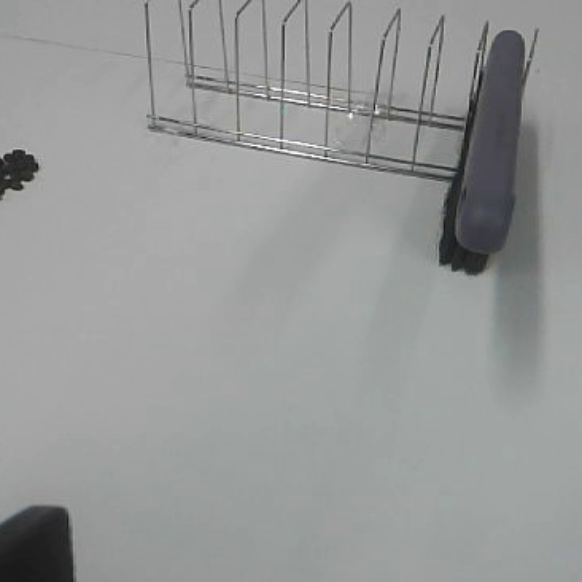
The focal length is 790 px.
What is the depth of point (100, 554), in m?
0.391
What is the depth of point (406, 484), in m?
0.434
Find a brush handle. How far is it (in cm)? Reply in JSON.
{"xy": [490, 170], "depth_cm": 40.8}
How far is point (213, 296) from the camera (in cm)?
52.6
